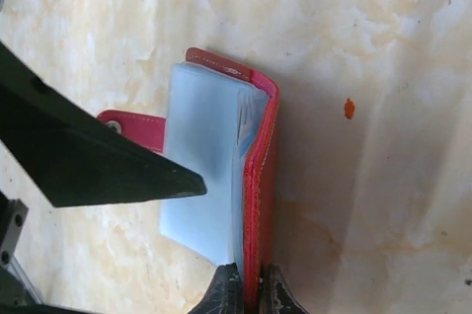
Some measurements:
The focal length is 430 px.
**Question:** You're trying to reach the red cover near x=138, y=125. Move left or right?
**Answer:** Left.

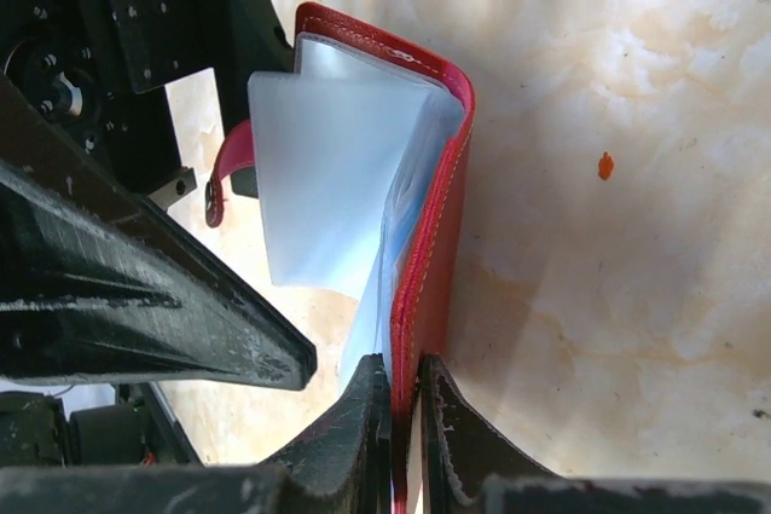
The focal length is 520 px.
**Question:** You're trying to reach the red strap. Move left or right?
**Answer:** Left.

